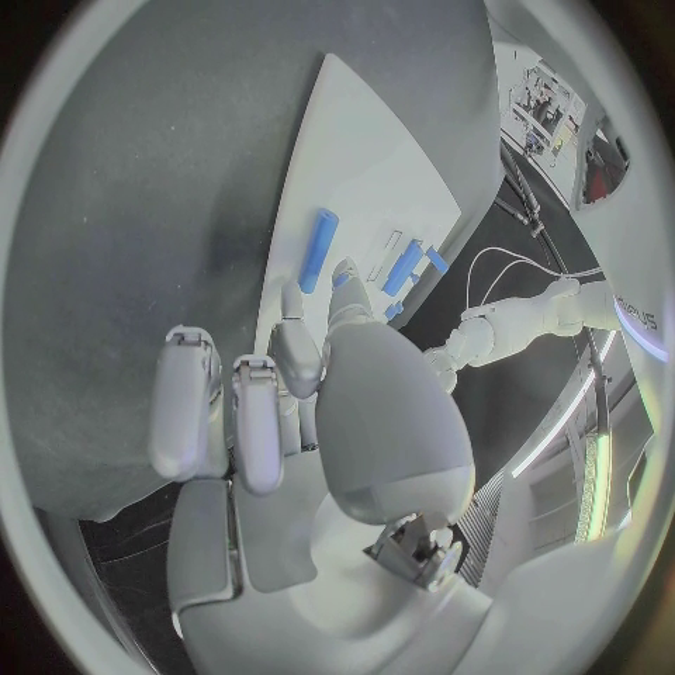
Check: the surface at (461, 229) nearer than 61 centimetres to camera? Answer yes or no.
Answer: Yes.
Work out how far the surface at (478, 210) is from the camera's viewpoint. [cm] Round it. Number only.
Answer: 40
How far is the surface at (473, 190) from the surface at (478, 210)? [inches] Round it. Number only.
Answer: 8
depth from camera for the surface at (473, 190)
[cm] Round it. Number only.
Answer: 27
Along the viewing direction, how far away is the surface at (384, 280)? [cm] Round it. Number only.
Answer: 22
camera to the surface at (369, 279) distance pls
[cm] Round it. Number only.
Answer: 20
